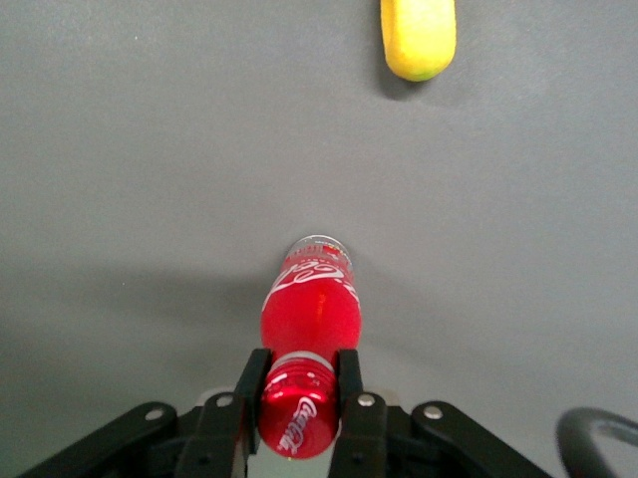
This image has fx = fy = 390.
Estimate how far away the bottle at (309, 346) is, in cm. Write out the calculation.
Real size ≈ 3.8 cm
Opposite edges: (263, 345), (354, 348)
Apparent size = sqrt((354 - 263)^2 + (348 - 345)^2) = 91 px
Distance from the camera = focal length * real size / apparent size = 390 * 3.8 / 91 = 16.3 cm
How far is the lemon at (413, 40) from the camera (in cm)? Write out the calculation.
Real size ≈ 4.5 cm
Opposite edges: (383, 40), (455, 40)
Apparent size = 455 - 383 = 72 px
Distance from the camera = focal length * real size / apparent size = 390 * 4.5 / 72 = 24.4 cm
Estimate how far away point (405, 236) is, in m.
0.296
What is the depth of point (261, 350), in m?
0.146
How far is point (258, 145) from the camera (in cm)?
28.3
